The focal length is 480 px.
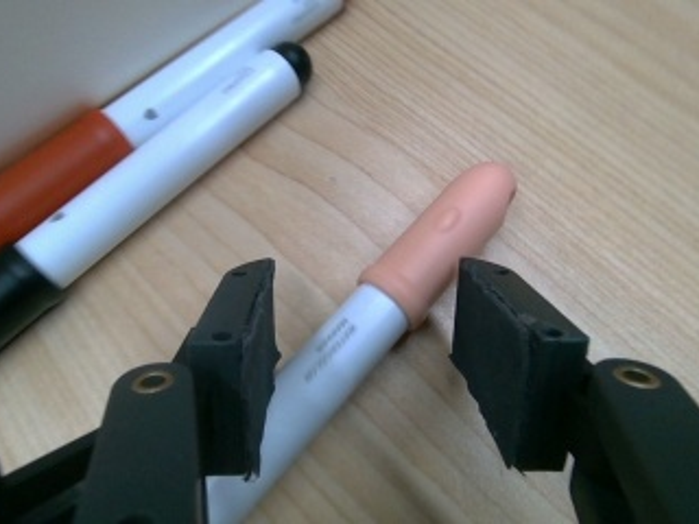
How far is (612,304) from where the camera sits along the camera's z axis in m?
0.12

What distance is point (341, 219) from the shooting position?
0.13m

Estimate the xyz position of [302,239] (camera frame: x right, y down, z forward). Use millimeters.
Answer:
(-12, -6, 123)

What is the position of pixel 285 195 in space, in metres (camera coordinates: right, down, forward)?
(-0.018, -0.018, 0.128)

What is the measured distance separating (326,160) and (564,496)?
99 millimetres

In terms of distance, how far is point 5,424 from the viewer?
10.1 centimetres

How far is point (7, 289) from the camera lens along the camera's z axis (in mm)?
98

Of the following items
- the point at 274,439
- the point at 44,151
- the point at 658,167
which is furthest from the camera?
the point at 658,167

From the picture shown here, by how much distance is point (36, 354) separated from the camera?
10.8 centimetres

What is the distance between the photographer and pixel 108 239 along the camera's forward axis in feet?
0.35

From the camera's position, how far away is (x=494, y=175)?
122mm

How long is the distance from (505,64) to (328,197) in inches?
2.90

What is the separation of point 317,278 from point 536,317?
60 mm

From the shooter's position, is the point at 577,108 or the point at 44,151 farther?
the point at 577,108

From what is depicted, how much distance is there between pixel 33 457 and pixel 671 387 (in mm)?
119

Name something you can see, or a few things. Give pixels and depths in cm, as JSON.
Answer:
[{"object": "orange-capped marker", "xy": [40, 191], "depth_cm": 10.8}, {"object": "peach cap", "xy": [431, 247], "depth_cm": 11.3}, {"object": "black-capped marker", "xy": [138, 173], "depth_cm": 11.2}]

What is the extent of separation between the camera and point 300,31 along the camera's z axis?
0.14m

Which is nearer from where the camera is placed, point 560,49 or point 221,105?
point 221,105
